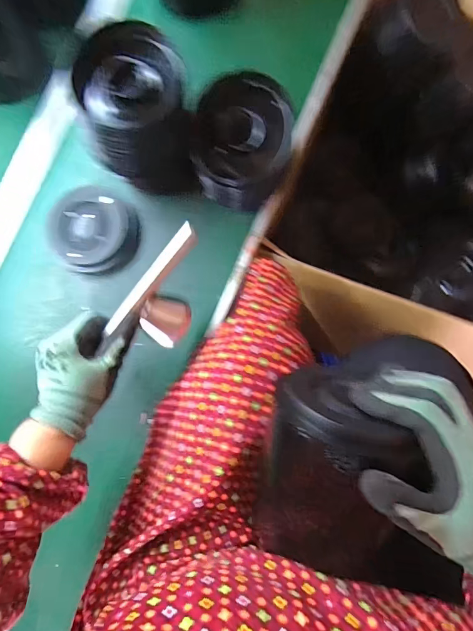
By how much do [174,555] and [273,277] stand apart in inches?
12.39

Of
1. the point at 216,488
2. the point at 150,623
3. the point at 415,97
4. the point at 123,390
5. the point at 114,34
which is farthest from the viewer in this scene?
the point at 415,97

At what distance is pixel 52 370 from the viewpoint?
0.361 meters

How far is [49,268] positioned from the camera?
1.690 ft

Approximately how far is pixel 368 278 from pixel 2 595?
76.1 centimetres

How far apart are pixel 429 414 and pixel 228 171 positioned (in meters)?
0.350

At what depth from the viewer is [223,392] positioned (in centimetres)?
36.8

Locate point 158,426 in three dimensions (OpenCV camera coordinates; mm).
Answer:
(-94, 134, 439)

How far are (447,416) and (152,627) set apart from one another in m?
0.231

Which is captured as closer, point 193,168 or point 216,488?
point 216,488

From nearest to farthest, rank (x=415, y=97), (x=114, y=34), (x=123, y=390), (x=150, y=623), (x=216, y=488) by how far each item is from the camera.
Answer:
(x=150, y=623) → (x=216, y=488) → (x=114, y=34) → (x=123, y=390) → (x=415, y=97)

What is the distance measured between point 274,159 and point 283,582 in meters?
0.424

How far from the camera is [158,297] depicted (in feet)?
1.311

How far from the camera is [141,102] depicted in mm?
399

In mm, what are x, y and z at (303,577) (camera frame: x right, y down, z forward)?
(47, 185, 257)

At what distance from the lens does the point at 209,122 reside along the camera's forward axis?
428mm

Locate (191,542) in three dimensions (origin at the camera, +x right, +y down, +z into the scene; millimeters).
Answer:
(-45, 224, 359)

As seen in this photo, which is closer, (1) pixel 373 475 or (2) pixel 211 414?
(1) pixel 373 475

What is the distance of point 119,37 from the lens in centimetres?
37.3

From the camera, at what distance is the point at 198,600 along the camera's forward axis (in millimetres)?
228

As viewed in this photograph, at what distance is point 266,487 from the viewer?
312mm

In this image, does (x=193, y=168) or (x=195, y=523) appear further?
(x=193, y=168)

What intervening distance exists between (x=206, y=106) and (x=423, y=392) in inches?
14.84
